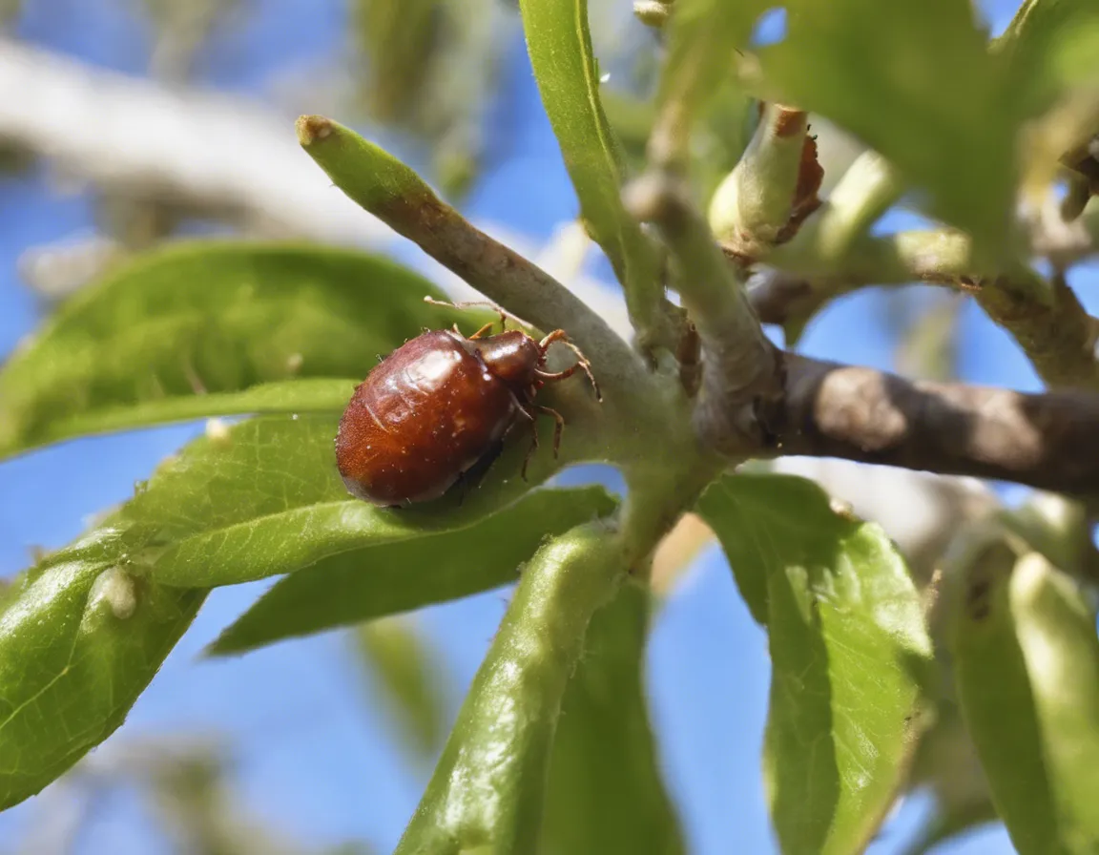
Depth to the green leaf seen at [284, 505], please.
Approximately 50 millimetres
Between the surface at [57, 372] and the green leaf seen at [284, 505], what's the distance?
Approximately 8 millimetres
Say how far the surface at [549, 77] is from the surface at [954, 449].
Approximately 17 millimetres
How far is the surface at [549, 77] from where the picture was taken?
Approximately 48 millimetres
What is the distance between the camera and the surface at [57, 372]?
Approximately 49 millimetres
